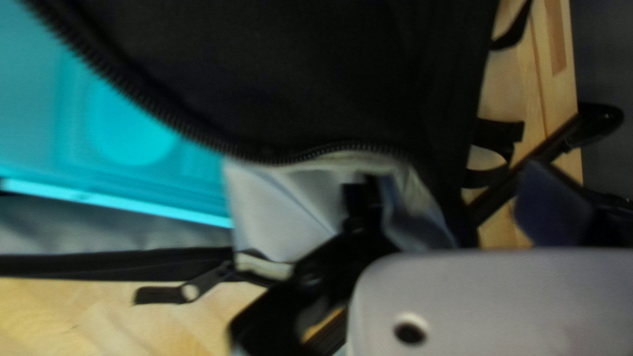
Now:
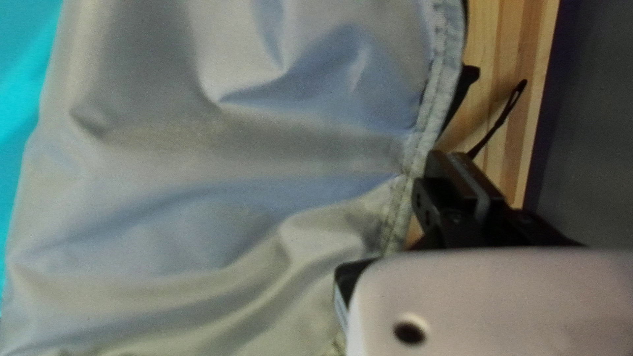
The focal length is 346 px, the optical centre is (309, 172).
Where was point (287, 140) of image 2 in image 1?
out of view
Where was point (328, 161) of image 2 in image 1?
out of view
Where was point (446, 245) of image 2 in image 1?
on the gripper
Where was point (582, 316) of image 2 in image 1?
on the gripper
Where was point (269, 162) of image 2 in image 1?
out of view
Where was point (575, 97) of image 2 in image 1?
out of view
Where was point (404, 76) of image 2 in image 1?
out of view
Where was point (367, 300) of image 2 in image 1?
on the gripper
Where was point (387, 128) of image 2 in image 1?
out of view
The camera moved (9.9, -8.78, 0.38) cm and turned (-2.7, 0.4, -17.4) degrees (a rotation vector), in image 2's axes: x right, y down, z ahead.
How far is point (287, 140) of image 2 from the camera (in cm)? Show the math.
In image 1: out of view, so can't triangulate
Depth ≈ 14.4 cm
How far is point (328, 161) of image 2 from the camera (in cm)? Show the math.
In image 1: out of view, so can't triangulate
Depth ≈ 14.7 cm
